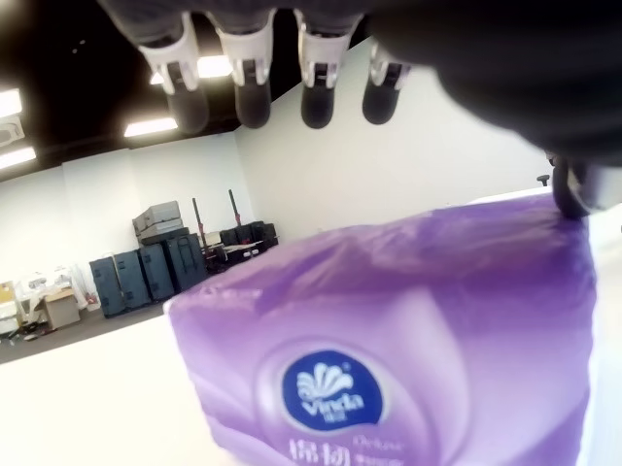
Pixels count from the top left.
How far away does point (368, 388) sit from the point where this was shot? In cm, please.
~8.7 cm.
If I'm looking through this camera, how far away is point (375, 405)? In cm, please.
~8.7 cm.
Along the viewing direction, how far away is point (339, 382)? In cm, please.
~9.1 cm.
What's the camera's distance to point (339, 329)? In cm, please.
~9.0 cm.
